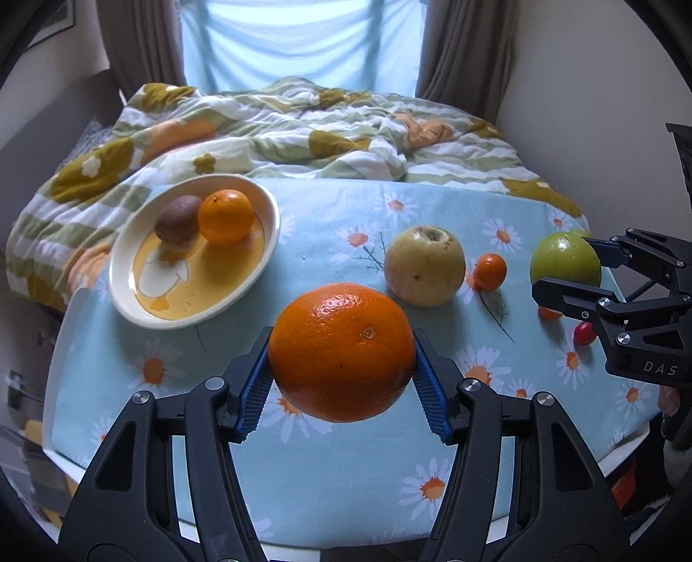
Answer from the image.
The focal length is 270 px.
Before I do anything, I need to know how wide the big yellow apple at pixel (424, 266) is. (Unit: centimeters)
7.0 centimeters
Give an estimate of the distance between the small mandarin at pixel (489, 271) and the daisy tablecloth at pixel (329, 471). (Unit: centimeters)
22.3 centimeters
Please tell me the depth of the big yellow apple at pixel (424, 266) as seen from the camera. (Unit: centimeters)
19.9 centimeters
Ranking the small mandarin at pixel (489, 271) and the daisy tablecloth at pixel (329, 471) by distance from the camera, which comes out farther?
The small mandarin
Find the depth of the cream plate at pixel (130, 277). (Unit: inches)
8.7 inches
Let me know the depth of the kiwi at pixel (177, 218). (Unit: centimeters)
23.7 centimeters
